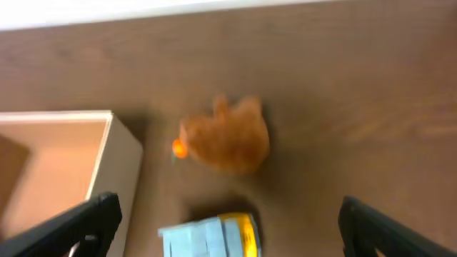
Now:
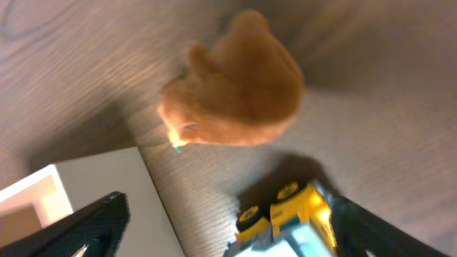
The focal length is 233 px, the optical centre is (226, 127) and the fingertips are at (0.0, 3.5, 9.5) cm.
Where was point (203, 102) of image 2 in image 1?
[211, 129]
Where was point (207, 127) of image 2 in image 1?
[205, 143]
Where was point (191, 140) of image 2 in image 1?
[191, 148]
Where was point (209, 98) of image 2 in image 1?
[216, 128]
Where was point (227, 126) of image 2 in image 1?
[217, 148]
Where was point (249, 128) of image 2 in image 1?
[228, 154]
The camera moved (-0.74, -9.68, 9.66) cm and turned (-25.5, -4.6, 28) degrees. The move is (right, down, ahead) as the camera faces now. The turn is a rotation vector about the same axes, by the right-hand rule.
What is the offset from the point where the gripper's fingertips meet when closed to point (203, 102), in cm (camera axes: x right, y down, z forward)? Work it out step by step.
Match in image 1: (211, 129)
Lens distortion: small
Corrected for the turn = (211, 129) rotated by (25.5, 4.6, -28) degrees = (205, 26)
Shift in y = 26 - 102 = -76 px
Pixels from centre = 26 - 127 = -101 px
Depth = (focal length * move down - pixels from centre * move ahead) / shift = (233 * (-9.68) - (-101) * 9.66) / (-76) = (-2255.44 - (-975.66)) / (-76) = -1279.78 / (-76) = 16.8 cm
Right of the camera = (x - centre x) * depth / focal length = (203 - 226) * 16.8 / 233 = -1.7 cm
Down from the camera = (y - centre y) * depth / focal length = (102 - 127) * 16.8 / 233 = -1.8 cm
From the fingertips = (right, down, depth) - fingertips = (-1.7, -1.8, 16.8) - (0.0, 3.5, 9.5) = (-1.7, -5.3, 7.3) cm
Would the fingertips close on that exact spot? no
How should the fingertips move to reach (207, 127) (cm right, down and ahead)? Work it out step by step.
Match in image 1: (205, 143)
Lens distortion: small
Corrected for the turn = (205, 143) rotated by (25.5, 4.6, -28) degrees = (207, 44)
Shift in y = 44 - 127 = -83 px
Pixels from centre = 44 - 127 = -83 px
Depth = (focal length * move down - pixels from centre * move ahead) / shift = (233 * (-9.68) - (-83) * 9.66) / (-83) = (-2255.44 - (-801.78)) / (-83) = -1453.66 / (-83) = 17.5 cm
Right of the camera = (x - centre x) * depth / focal length = (207 - 226) * 17.5 / 233 = -1.4 cm
Down from the camera = (y - centre y) * depth / focal length = (127 - 127) * 17.5 / 233 = 0.0 cm
From the fingertips = (right, down, depth) - fingertips = (-1.4, 0.0, 17.5) - (0.0, 3.5, 9.5) = (-1.4, -3.5, 8.0) cm
Would the fingertips close on that exact spot? no
